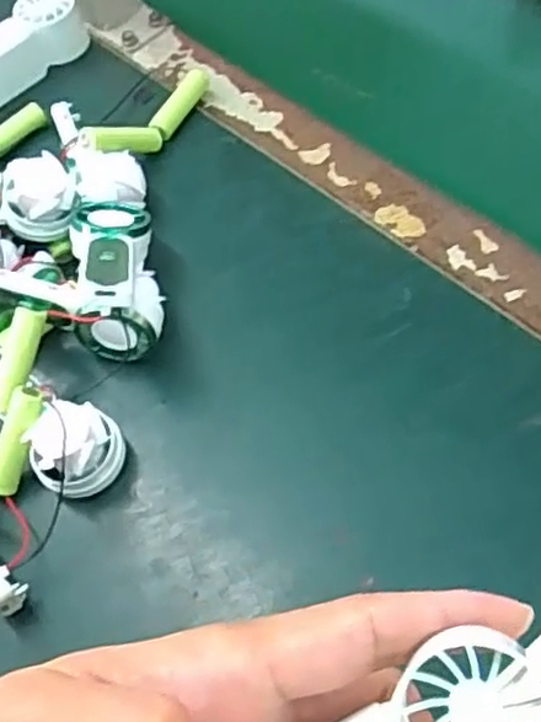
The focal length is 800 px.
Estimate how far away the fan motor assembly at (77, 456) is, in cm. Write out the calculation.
Edges: (28, 449), (128, 449)
Physical size ≈ 4.6 cm
Apparent size = 128 - 28 = 100 px
Depth = focal length * physical size / apparent size = 800 * 4.6 / 100 = 36.8 cm
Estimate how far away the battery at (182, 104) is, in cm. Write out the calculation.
Edges: (206, 70), (158, 131)
Physical size ≈ 4.7 cm
Apparent size = sqrt((206 - 158)^2 + (131 - 70)^2) = 78 px
Depth = focal length * physical size / apparent size = 800 * 4.7 / 78 = 48.2 cm
